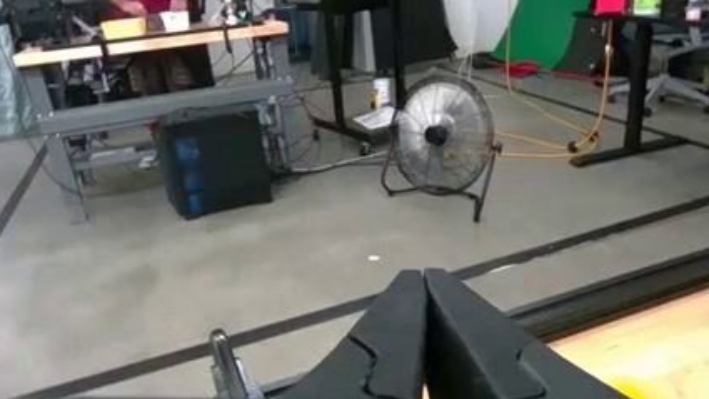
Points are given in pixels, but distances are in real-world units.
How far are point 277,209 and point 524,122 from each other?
1760 millimetres

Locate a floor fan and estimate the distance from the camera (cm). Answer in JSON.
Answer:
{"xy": [439, 139], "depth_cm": 231.8}

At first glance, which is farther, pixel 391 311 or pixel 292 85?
pixel 292 85

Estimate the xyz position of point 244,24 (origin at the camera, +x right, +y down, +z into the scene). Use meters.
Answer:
(-0.518, -0.825, 2.555)

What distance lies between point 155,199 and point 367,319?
2.95 meters

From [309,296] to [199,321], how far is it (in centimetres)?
37.7

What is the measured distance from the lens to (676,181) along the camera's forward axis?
244.4 centimetres

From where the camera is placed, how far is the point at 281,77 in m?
2.80

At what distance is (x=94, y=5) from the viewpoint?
252.1 centimetres

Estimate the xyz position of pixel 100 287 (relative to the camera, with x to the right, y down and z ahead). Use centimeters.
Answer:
(-96.9, 33.9, 208.3)

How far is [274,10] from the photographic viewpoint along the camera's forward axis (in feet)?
9.41

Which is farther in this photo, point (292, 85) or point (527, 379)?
point (292, 85)

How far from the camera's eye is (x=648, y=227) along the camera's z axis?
6.830 feet

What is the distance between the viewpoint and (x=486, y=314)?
0.268ft

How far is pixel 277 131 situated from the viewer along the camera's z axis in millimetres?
2917

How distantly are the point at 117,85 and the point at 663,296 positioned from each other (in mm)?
2927

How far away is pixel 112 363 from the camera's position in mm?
1668
